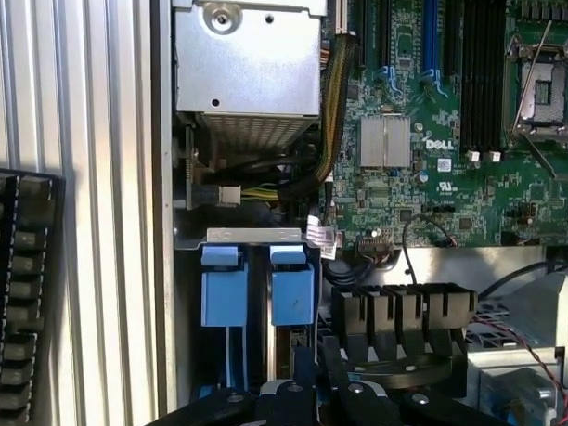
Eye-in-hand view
Point to a white connector, then give the depth in inches.
(228, 192), 8.5 inches
